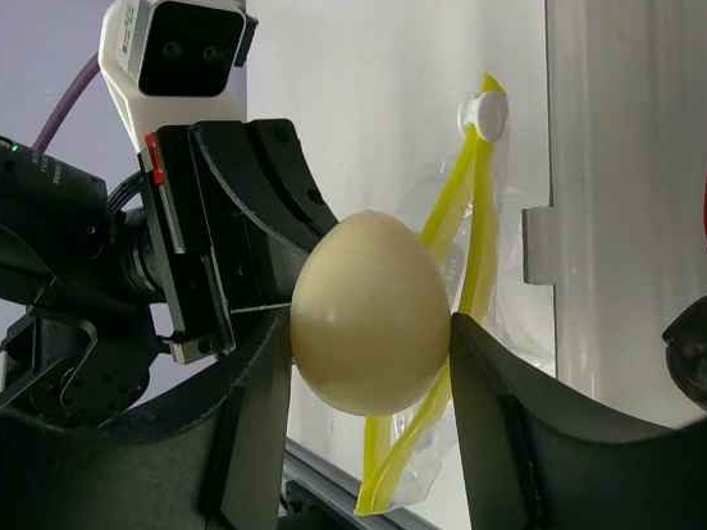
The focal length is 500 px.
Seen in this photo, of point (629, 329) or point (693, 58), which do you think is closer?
point (693, 58)

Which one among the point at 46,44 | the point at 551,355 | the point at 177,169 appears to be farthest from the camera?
the point at 46,44

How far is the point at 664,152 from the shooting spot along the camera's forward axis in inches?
9.90

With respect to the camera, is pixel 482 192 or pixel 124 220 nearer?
pixel 482 192

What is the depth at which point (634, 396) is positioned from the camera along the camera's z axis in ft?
0.87

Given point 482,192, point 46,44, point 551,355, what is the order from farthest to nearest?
point 46,44 > point 551,355 > point 482,192

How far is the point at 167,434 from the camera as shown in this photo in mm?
64

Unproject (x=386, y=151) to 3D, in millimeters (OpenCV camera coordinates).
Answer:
(32, -109, 480)

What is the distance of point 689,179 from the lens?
0.24 metres

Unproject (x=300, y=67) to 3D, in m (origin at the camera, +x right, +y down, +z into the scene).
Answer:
(-0.069, -0.258, 0.652)

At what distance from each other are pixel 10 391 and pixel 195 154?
0.18 metres

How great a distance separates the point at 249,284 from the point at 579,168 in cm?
14.5

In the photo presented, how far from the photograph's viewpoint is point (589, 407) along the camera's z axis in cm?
7.8

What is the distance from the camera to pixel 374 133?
49.6 centimetres

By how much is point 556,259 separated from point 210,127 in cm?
15.0

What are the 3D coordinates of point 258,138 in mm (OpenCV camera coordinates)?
(-40, -53, 211)

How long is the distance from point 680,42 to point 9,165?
32.4 centimetres

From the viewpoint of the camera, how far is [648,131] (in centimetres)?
25.8

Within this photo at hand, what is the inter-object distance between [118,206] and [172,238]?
0.07 meters

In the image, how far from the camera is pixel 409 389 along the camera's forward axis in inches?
5.23

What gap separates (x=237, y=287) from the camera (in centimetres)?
20.4

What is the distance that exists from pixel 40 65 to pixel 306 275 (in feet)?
2.61

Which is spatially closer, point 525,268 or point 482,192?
point 482,192
